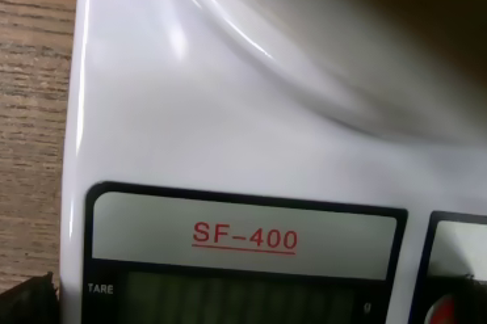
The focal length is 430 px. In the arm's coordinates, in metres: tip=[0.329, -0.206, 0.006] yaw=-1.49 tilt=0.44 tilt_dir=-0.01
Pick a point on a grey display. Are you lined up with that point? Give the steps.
Grey display: pixel (226, 311)
Going straight down, the gripper lands at: (261, 305)
Gap right in the picture ≈ -0.008 m
Gap up in the picture ≈ 0.000 m
Picture right, in the arm's axes = (cos(yaw), sin(yaw)) = (cos(-1.49), sin(-1.49)) = (0.081, -0.997)
Picture up, in the arm's axes = (-sin(yaw), cos(yaw)) = (0.997, 0.081)
Move = gap right × picture right + gap up × picture up = -0.008 × (0.081, -0.997) + 0.000 × (0.997, 0.081) = (-0.001, 0.008) m
Target = tip + move = (0.329, -0.206) + (-0.001, 0.008) = (0.328, -0.198) m
Distance to move = √((-0.001)² + 0.008²) = 0.008 m
Lined up (within 0.02 m)? 0.008 < 0.02, so yes
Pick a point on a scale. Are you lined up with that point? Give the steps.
Scale: pixel (238, 113)
Going straight down, the gripper lands at: (261, 305)
Gap right in the picture ≈ -0.006 m
Gap up in the picture ≈ 0.043 m
Picture right, in the arm's axes = (cos(yaw), sin(yaw)) = (cos(-1.49), sin(-1.49)) = (0.081, -0.997)
Picture up, in the arm's axes = (-sin(yaw), cos(yaw)) = (0.997, 0.081)
Move = gap right × picture right + gap up × picture up = -0.006 × (0.081, -0.997) + 0.043 × (0.997, 0.081) = (0.042, 0.009) m
Target = tip + move = (0.329, -0.206) + (0.042, 0.009) = (0.371, -0.197) m
Distance to move = √(0.042² + 0.009²) = 0.043 m
Lined up (within 0.02 m)? 0.043 ≥ 0.02, so no
